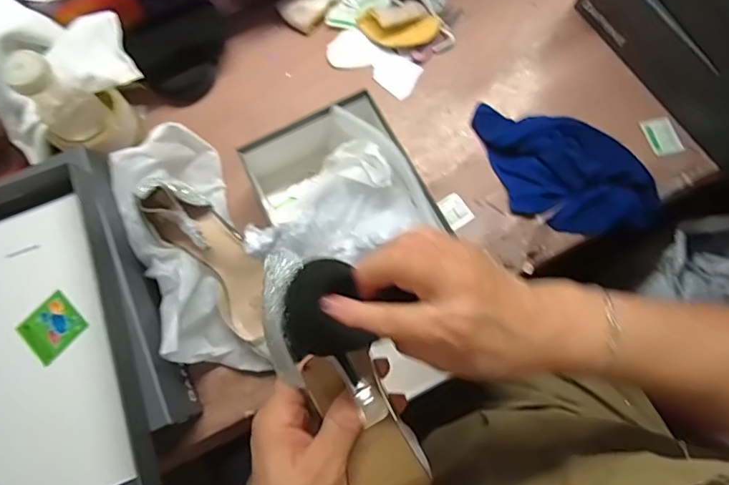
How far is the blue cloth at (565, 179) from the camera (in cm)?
58.5
